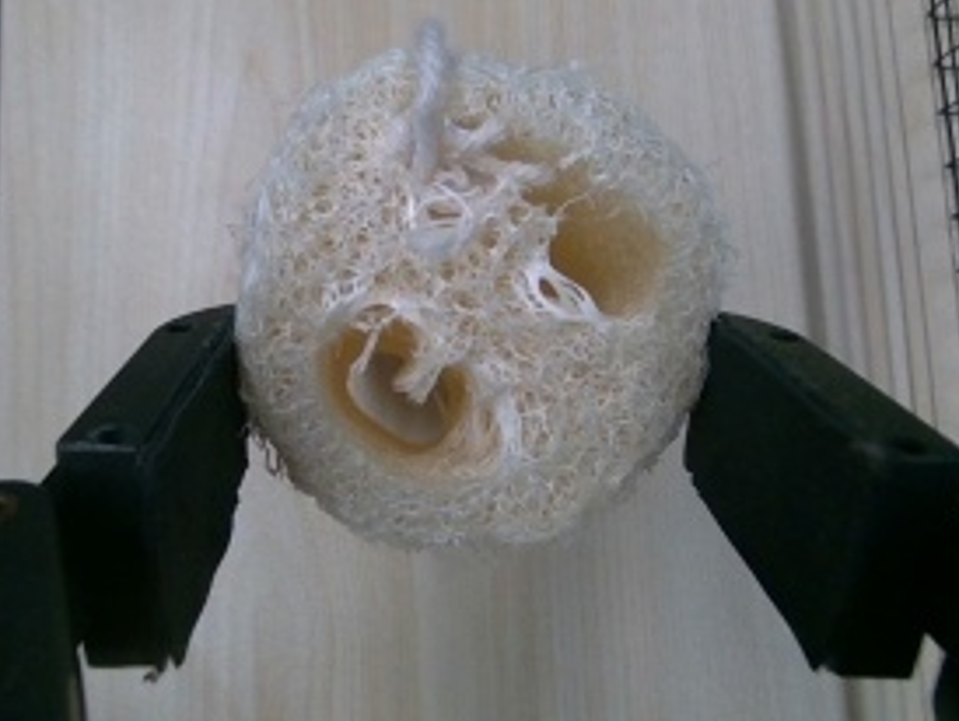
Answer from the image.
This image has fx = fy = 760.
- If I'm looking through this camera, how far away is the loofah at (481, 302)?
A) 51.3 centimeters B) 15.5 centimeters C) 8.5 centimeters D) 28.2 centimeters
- C
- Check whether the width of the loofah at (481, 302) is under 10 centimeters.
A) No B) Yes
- B
